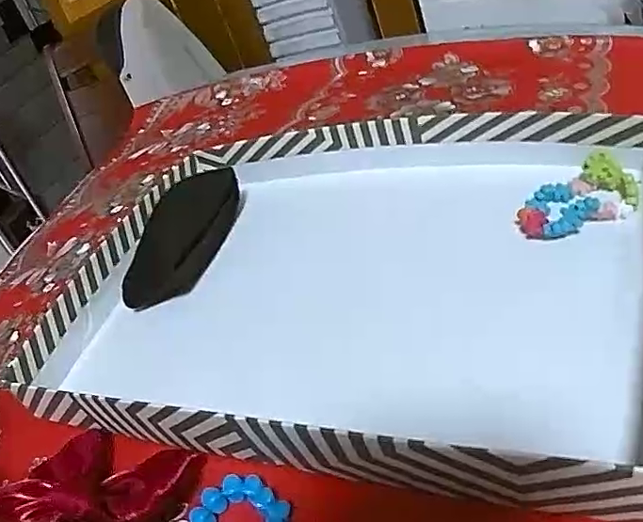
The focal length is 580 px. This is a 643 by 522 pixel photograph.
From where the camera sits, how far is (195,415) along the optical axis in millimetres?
209

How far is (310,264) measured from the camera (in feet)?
1.058

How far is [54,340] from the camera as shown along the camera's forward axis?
33.1 cm

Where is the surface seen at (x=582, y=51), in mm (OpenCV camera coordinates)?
(226, -212, 480)

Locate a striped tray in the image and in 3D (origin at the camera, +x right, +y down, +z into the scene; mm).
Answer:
[363, 448], at (13, 59, 176)

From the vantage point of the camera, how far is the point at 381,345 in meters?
0.253

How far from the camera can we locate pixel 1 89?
2944 millimetres

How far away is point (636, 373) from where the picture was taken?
0.193 meters

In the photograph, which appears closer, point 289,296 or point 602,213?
point 602,213

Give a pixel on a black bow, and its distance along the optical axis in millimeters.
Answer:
[182, 238], 349 millimeters

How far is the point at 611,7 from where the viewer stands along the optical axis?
0.584m

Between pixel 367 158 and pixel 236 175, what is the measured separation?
10.9 centimetres

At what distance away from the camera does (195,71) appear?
1.213 metres

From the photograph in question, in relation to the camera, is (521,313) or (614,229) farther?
(614,229)

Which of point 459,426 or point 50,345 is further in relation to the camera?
point 50,345

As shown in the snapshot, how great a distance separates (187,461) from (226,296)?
12.5 centimetres

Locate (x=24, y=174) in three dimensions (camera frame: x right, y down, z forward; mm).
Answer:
(-1421, -505, 2516)

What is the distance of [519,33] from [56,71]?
4.054 ft

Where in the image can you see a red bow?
(95, 487)

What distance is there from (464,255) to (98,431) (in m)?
0.204

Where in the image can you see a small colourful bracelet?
(580,198)
